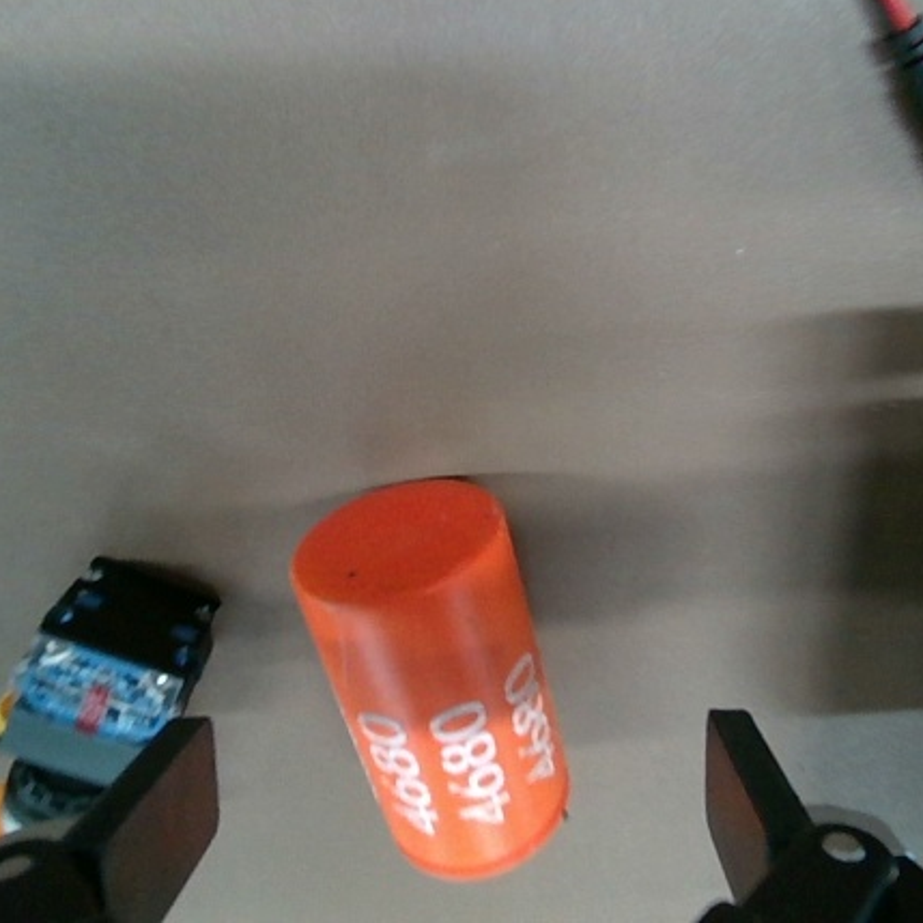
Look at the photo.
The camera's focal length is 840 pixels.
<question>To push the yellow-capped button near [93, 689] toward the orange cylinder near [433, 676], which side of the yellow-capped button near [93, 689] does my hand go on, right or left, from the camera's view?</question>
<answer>left</answer>
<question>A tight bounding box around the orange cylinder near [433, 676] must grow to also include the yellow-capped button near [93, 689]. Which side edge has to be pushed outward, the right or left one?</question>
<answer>left</answer>
